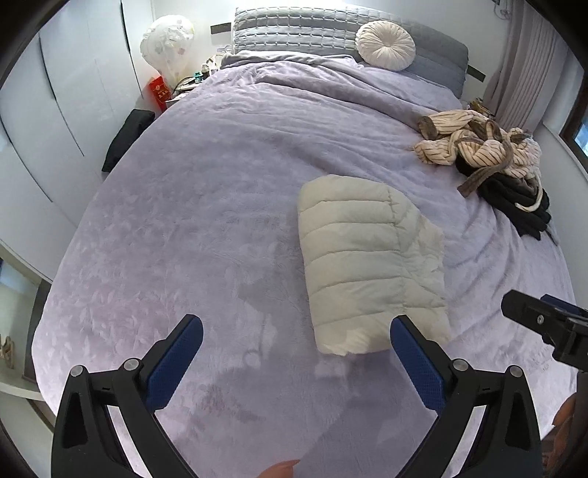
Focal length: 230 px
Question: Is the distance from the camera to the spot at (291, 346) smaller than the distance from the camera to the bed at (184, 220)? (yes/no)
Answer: Yes.

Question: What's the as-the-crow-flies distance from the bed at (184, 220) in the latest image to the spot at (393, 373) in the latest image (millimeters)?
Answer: 483 mm.

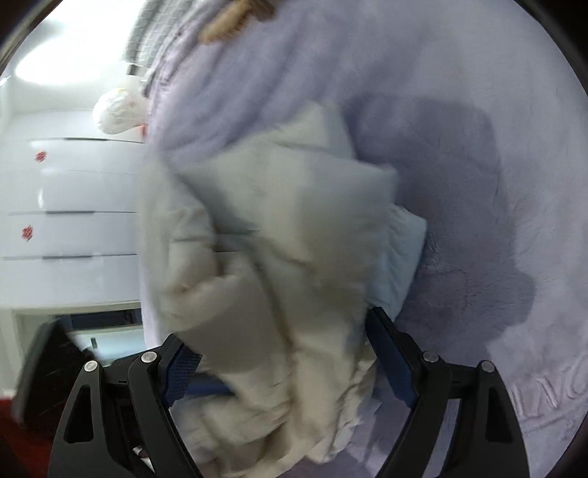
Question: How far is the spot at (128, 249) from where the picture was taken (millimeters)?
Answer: 1559 mm.

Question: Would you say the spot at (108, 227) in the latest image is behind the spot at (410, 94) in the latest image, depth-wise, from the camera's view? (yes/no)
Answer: Yes.

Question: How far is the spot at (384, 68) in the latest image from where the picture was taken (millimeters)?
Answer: 96 mm.

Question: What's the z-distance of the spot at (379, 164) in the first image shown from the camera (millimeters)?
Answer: 565 mm.

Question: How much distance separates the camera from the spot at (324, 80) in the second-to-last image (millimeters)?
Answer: 788 mm.

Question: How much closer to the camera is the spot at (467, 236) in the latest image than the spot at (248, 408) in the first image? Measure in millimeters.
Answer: 171 mm.

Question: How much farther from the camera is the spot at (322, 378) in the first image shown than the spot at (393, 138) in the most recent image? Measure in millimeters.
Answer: 176 mm.

